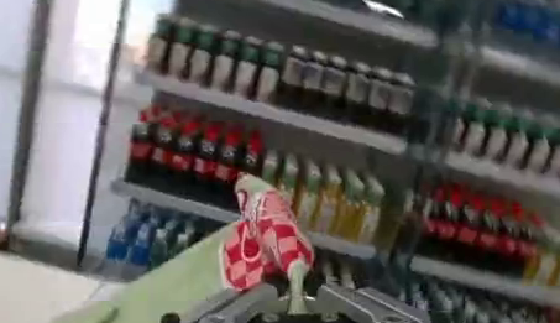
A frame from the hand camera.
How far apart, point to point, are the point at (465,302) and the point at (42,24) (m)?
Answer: 2.06m.
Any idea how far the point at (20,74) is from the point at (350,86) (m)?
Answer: 1.52m.
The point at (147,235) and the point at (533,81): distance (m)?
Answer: 1.50m.
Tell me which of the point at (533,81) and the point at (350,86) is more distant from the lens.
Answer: The point at (533,81).
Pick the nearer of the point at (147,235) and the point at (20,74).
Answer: The point at (147,235).
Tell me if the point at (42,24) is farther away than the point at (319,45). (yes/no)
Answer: Yes.
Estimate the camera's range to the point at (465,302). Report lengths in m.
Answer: 1.43m.
